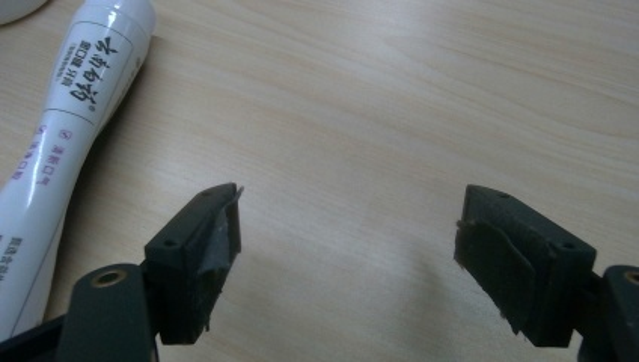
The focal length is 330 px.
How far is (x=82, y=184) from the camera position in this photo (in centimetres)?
13.3

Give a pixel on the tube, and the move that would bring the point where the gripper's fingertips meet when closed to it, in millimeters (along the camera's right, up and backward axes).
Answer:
(71, 127), offset (-92, 25, 3)

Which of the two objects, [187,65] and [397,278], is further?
[187,65]

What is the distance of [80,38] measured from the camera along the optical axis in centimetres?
12.6

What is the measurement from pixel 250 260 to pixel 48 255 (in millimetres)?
63

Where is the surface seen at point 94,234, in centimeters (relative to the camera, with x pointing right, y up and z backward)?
(-8.5, -2.0, -12.4)

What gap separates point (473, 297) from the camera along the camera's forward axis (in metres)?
0.120

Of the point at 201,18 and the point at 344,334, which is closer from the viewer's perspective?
the point at 344,334

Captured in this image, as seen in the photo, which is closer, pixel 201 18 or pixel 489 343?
pixel 489 343

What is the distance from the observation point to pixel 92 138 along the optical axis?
11.9 cm

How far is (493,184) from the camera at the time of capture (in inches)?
5.56

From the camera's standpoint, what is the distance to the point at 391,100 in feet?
0.523

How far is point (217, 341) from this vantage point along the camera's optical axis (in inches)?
4.33

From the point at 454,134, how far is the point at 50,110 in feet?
0.524

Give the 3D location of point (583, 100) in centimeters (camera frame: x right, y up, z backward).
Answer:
(13.5, 4.1, -16.5)

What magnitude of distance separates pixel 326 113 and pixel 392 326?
9.4 cm

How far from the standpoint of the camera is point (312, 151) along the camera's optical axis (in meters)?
0.145

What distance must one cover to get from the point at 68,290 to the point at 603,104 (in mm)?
249
